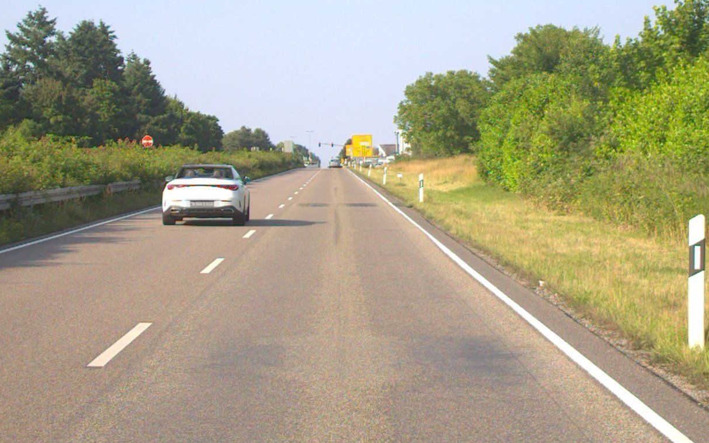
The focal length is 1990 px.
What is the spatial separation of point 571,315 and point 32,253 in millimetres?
13125

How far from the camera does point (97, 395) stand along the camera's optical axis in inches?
505

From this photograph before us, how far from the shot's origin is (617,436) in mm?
11070

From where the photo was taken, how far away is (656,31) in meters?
59.5

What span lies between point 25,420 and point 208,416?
1.09m

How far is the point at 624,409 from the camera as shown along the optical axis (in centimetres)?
1238

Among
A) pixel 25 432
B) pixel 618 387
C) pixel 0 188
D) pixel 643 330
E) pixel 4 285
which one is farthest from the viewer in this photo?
pixel 0 188

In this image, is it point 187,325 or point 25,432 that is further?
point 187,325

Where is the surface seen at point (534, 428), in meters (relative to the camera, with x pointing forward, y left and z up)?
(11.36, -1.03, -1.17)

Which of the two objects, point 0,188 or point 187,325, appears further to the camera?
point 0,188

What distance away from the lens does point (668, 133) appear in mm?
55650

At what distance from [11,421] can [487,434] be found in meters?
2.77

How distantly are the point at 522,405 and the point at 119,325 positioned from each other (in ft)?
21.2

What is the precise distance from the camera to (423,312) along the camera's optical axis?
19865mm

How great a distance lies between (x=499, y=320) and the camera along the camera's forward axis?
19.0 m

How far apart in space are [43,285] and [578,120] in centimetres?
4493

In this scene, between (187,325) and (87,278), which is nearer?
(187,325)

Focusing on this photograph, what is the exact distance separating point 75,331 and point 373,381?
459 cm

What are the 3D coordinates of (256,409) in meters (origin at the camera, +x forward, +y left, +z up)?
(12.29, 0.60, -1.15)

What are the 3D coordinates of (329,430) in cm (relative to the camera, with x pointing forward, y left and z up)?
(1131, 14, -118)

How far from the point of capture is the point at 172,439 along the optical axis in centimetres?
1088

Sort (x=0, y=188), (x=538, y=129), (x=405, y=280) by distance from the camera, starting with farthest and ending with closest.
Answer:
1. (x=538, y=129)
2. (x=0, y=188)
3. (x=405, y=280)

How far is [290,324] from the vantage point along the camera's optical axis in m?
18.5
